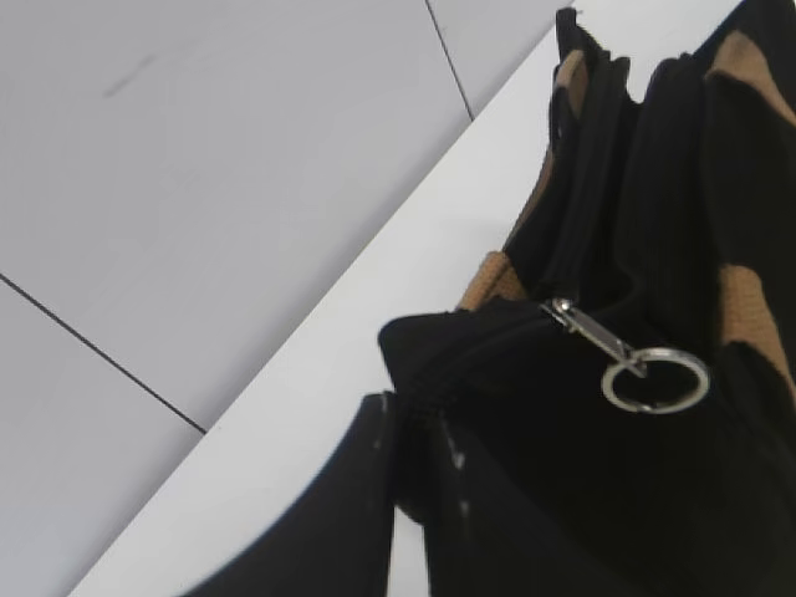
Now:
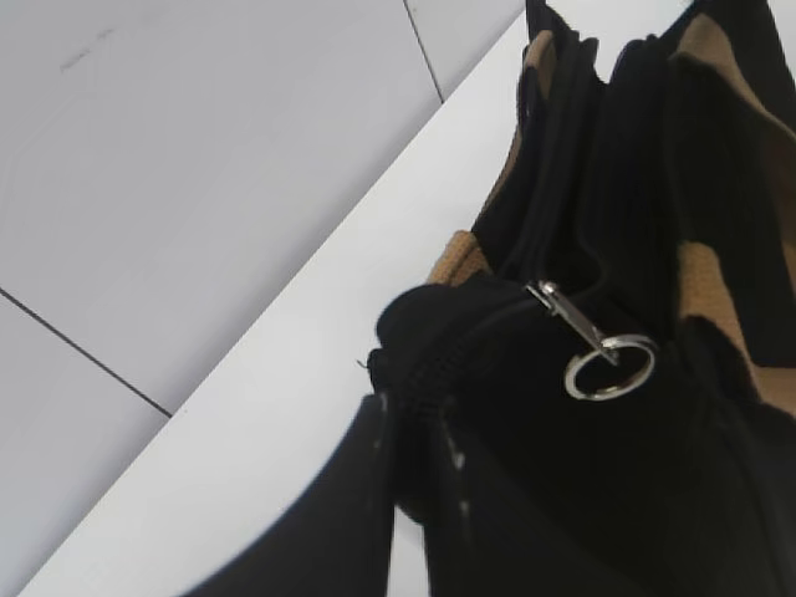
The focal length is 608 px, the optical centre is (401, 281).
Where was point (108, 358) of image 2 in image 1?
[143, 374]
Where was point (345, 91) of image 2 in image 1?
[376, 109]
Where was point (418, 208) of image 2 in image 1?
[450, 224]
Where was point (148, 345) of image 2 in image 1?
[182, 361]
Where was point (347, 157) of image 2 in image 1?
[378, 174]
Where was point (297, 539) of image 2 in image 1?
on the gripper
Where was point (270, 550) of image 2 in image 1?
on the gripper
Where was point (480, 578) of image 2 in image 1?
on the gripper
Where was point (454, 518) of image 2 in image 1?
on the gripper
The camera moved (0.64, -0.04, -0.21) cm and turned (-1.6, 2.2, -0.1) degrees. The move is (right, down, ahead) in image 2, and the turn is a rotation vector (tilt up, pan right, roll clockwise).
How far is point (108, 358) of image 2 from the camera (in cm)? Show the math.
In image 1: (143, 374)
Lens distortion: small
Without the rotation = (143, 374) rotated by (1.6, -2.2, 0.1) degrees = (116, 358)
Disparity in x = 116 - 108 = 8 px, too small to triangulate
Depth by eye ≈ 46.5 cm
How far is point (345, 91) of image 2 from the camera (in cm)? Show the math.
In image 1: (376, 109)
Lens distortion: small
Without the rotation = (376, 109) rotated by (1.6, -2.2, 0.1) degrees = (353, 90)
Disparity in x = 353 - 345 = 8 px, too small to triangulate
Depth by eye ≈ 54.0 cm
